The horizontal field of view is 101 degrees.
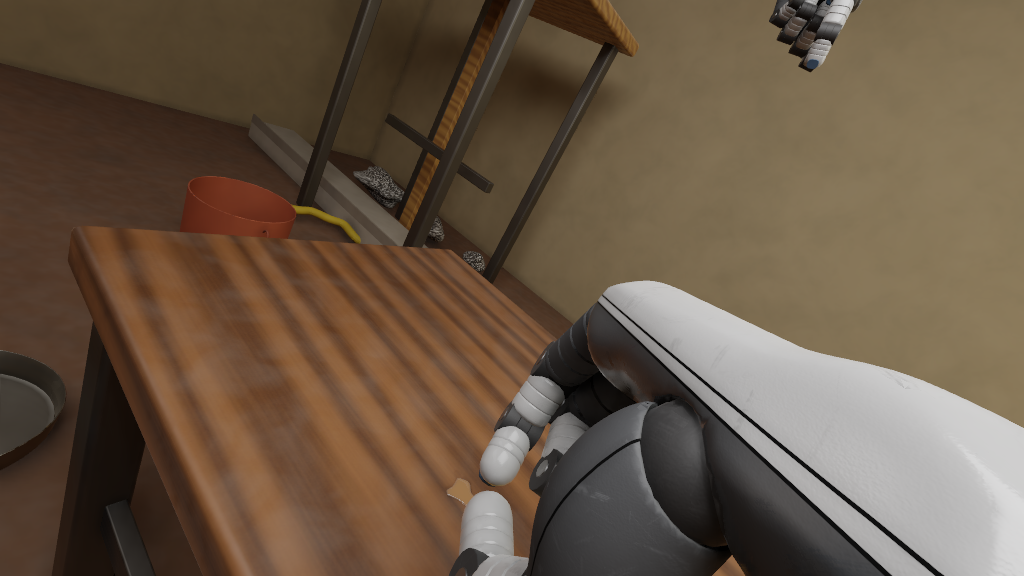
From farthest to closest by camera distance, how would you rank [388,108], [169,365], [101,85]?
[388,108], [101,85], [169,365]

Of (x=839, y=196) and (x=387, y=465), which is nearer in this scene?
(x=387, y=465)

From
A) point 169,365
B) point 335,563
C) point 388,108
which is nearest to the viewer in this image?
point 335,563

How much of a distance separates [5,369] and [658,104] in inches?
102.55

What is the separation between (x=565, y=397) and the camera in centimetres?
22.2

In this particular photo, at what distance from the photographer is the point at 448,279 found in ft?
2.528

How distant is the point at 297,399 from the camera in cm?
38.3

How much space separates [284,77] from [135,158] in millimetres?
1330

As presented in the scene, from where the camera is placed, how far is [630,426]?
101 mm

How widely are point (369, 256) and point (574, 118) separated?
161.8 centimetres

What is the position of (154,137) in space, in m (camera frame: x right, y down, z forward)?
(-1.740, -0.733, 2.074)

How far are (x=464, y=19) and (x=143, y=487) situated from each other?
322.8cm

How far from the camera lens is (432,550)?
323mm

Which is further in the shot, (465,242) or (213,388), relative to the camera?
(465,242)

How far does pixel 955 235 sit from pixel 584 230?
5.262ft

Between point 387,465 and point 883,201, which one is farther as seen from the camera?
point 883,201

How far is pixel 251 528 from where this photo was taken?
10.92 inches

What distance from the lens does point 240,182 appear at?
5.024 feet

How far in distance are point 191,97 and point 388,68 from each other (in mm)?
1351

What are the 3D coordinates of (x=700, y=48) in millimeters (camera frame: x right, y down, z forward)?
(972, -1235, 2197)

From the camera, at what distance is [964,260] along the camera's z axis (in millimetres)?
1690

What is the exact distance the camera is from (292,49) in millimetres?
2775

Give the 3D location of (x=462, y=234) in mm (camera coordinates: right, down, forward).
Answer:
(-362, -391, 3117)
